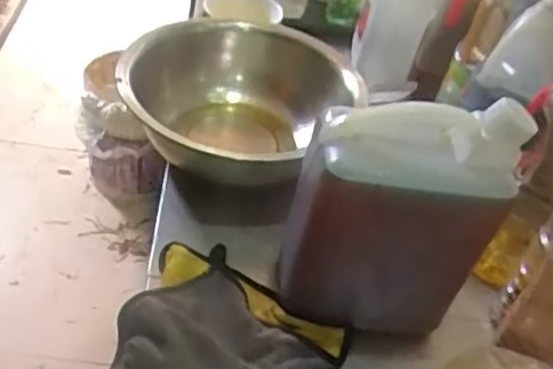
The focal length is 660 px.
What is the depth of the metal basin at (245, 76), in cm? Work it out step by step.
Edge pixels: (114, 76), (367, 99)
Actual size ≈ 36.7 cm
Apparent size = √((367 − 114)² + (99 − 76)²) = 254 px
Distance = focal length × actual size / apparent size = 660 × 36.7 / 254 = 95.4 cm
